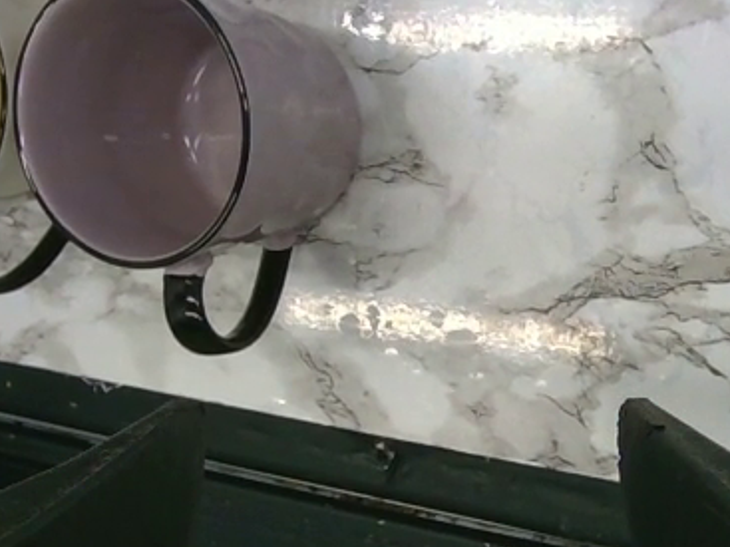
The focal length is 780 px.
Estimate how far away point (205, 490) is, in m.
0.371
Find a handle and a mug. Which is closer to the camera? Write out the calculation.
Handle: pixel (185, 289), depth ≈ 25.2 cm
Mug: pixel (189, 120), depth ≈ 31.8 cm
Compare the depths: 25.2 < 31.8
Closer to the camera: handle
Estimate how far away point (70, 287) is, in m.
0.369
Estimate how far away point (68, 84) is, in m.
0.254
